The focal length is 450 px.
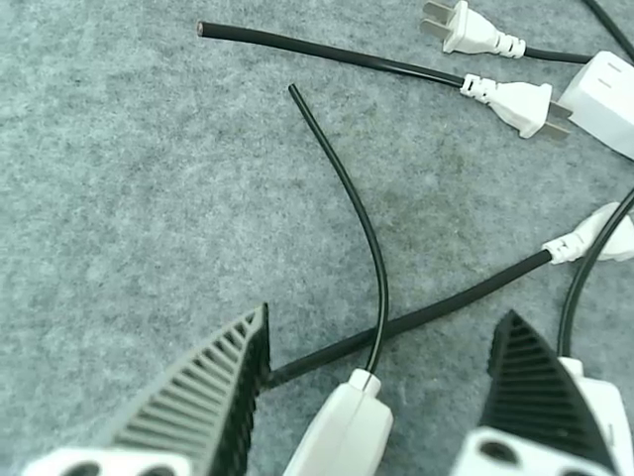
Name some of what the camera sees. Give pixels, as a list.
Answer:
- thicker cable [446,302]
- thin black cable [358,208]

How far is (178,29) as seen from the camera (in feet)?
0.663

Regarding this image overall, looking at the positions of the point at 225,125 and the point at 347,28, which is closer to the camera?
the point at 225,125

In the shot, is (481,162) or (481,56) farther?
(481,56)

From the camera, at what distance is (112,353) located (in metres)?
0.154

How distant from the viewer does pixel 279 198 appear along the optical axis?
18.2 centimetres

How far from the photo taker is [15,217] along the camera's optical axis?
16.4 cm

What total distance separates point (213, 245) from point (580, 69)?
204 millimetres

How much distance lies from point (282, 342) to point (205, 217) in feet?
0.186

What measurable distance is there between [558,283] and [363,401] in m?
0.105

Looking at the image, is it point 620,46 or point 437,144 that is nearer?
point 437,144

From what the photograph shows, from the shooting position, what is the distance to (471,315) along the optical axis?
177mm

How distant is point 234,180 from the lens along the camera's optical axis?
18.2 cm

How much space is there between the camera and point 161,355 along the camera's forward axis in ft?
0.512

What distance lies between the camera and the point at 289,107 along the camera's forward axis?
19.7cm

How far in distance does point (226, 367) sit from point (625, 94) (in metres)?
0.211

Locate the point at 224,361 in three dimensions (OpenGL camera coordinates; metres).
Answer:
(-0.020, -0.028, -0.100)

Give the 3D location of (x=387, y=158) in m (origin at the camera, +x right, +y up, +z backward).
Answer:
(0.032, 0.035, -0.196)
